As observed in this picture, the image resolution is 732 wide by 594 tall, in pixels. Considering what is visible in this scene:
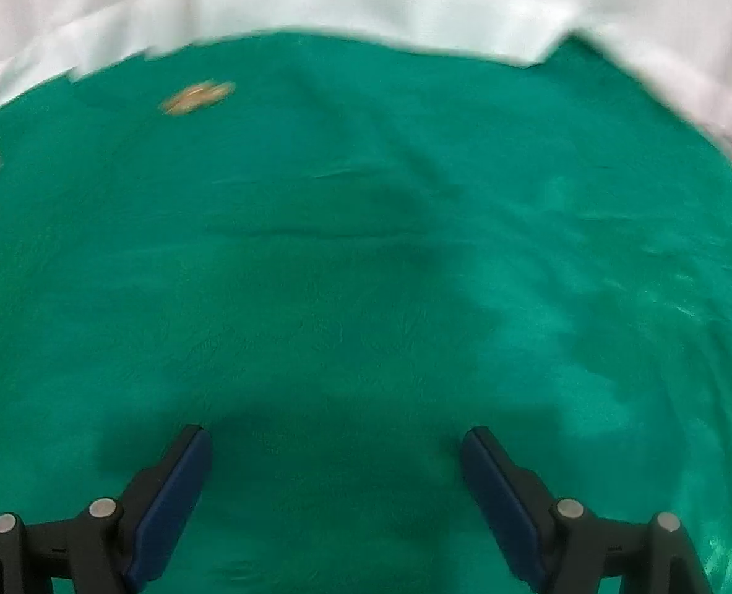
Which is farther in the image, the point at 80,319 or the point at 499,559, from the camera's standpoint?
the point at 80,319

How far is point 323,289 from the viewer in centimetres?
15.1

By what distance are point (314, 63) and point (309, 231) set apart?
0.203 m

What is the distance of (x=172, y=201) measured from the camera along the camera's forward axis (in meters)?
0.185

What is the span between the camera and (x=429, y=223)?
0.570 feet

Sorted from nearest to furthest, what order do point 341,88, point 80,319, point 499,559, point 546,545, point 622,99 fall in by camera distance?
point 546,545 < point 499,559 < point 80,319 < point 341,88 < point 622,99

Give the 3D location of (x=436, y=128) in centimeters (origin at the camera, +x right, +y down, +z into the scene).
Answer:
(4.7, -10.9, 22.6)

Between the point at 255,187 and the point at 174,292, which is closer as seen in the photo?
the point at 174,292

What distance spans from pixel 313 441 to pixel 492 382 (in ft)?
0.220

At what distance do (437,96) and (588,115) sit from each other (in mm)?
155

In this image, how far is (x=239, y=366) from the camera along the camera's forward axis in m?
0.130

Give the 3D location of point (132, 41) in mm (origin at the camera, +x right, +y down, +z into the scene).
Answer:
(-312, -368, 363)

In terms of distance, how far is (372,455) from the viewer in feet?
0.378

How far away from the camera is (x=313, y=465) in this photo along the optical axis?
0.368 feet

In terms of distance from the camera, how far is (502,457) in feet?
0.296

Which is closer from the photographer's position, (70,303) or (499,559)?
(499,559)

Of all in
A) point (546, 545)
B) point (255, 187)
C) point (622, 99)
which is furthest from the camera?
point (622, 99)

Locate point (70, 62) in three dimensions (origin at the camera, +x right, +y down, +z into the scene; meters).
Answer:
(-0.447, -0.386, 0.370)

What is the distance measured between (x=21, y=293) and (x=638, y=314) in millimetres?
327

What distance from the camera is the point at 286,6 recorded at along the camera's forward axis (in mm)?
357

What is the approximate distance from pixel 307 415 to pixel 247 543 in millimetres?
48

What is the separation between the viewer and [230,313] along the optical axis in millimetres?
143

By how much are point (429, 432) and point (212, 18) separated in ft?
1.626
